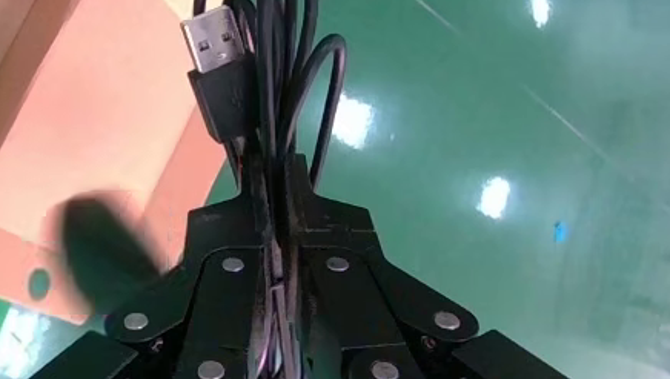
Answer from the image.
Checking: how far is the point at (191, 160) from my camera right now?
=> 58.2 cm
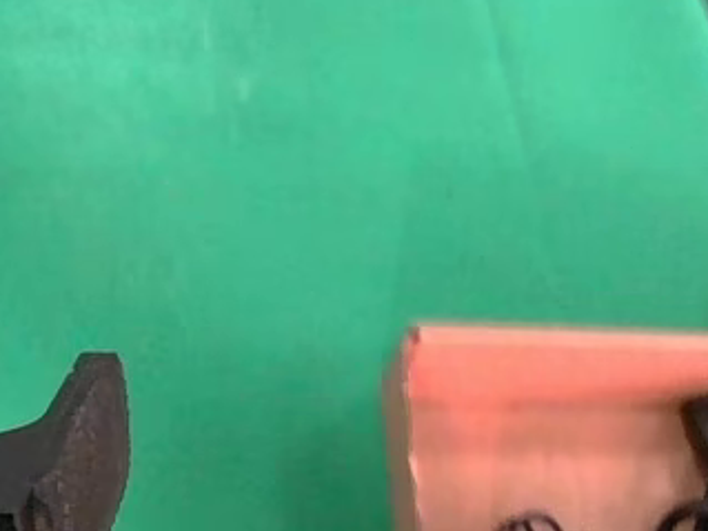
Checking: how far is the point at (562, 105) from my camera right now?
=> 53.0 cm
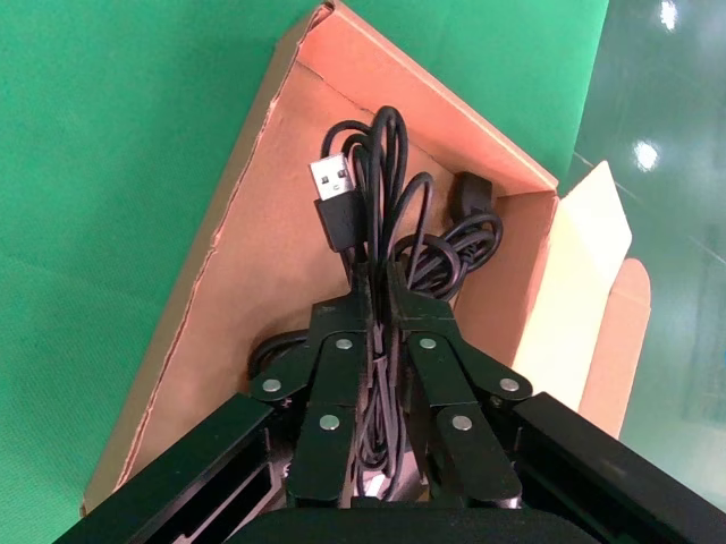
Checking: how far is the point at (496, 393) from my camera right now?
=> 9.9 cm
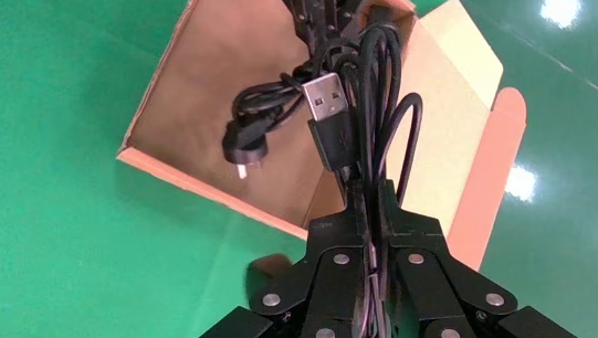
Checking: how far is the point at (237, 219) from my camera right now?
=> 43.8 cm
